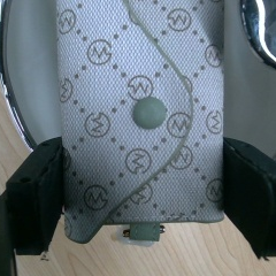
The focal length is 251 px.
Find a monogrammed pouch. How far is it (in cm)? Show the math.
Pixel: (138, 115)
Endpoints: (62, 121), (222, 121)
Size in pixels = 222 − 62 = 160 px
Real size ≈ 5.4 cm
Distance from the camera = focal length × real size / size in pixels = 251 × 5.4 / 160 = 8.5 cm
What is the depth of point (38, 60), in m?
0.117
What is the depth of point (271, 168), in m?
0.071
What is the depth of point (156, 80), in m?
0.081
